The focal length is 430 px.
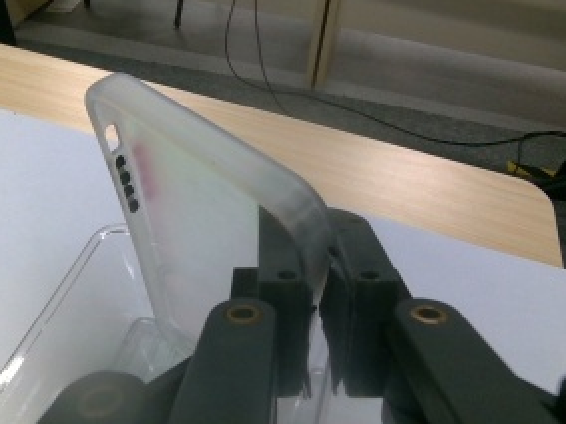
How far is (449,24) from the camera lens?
49.68 inches

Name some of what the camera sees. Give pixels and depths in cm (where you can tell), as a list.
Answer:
- case (188, 204)
- tray (44, 351): 20.6 cm

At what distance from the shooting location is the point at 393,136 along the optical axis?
4.786 ft

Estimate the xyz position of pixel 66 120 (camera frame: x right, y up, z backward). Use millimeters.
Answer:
(-177, 75, -348)

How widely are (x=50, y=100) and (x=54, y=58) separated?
0.207ft

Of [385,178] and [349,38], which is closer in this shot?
[385,178]

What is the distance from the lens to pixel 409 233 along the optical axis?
0.278 meters

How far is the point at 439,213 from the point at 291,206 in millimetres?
268

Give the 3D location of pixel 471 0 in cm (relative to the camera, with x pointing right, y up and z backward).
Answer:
(51.4, 57.8, -120.1)

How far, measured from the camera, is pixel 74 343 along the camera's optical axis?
210 millimetres

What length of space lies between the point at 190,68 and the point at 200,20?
347mm

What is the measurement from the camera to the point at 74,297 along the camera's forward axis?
22.6 cm

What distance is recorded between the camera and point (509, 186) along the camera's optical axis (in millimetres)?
349

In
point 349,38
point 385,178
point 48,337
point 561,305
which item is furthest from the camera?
point 349,38

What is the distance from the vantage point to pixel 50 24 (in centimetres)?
171.1

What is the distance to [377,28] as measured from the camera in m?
1.341

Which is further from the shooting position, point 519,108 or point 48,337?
point 519,108

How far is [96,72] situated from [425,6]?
3.687 feet
